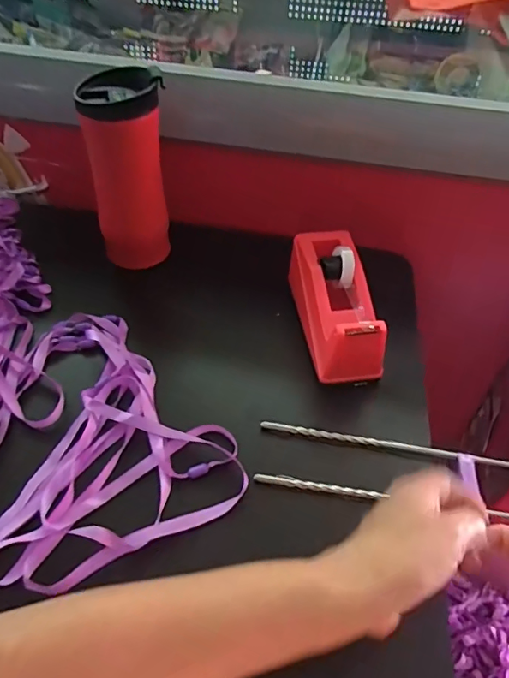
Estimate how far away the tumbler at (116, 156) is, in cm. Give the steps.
Edges: (114, 67), (155, 265)
Actual span ≈ 20.5 cm
Span in the image = √((155 − 114)² + (265 − 67)²) = 202 px
Focal length ≈ 510 px
Distance from the camera = focal length × actual span ÷ span in the image = 510 × 20.5 ÷ 202 = 51.8 cm
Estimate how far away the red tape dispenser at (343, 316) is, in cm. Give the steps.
Edges: (315, 231), (360, 382)
Actual span ≈ 15.1 cm
Span in the image = √((360 − 315)² + (382 − 231)²) = 158 px
Distance from the camera = focal length × actual span ÷ span in the image = 510 × 15.1 ÷ 158 = 48.7 cm
